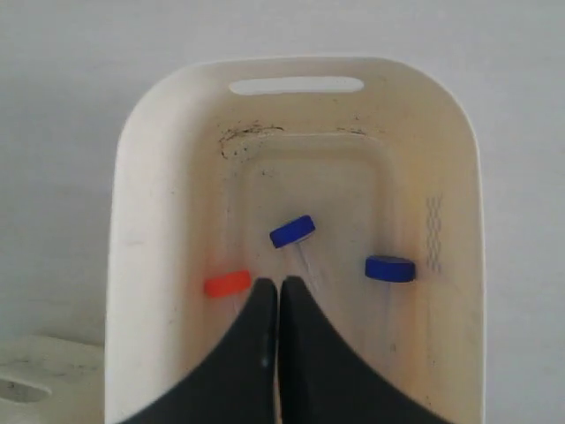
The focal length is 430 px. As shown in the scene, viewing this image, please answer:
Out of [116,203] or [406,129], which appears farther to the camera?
[406,129]

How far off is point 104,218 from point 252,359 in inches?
13.44

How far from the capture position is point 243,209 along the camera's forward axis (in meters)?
0.360

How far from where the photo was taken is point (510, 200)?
1.079 feet

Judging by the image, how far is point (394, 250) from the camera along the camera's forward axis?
0.337 metres

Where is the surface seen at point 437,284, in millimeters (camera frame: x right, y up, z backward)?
(94, -55, -264)

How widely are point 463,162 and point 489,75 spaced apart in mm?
155

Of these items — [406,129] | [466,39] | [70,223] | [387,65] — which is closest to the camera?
[387,65]

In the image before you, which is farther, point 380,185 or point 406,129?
point 380,185

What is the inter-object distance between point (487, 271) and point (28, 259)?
38.7cm

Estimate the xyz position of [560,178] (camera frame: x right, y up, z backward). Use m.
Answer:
(0.206, 0.011, -0.324)

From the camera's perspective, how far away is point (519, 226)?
0.327 meters

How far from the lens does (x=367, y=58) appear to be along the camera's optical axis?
0.712 ft

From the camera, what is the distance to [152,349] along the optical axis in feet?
0.858

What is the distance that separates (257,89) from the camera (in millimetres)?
269

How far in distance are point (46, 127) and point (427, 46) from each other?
0.337 metres

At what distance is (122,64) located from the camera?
1.277 ft

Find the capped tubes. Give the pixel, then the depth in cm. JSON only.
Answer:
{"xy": [292, 231], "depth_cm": 32.3}
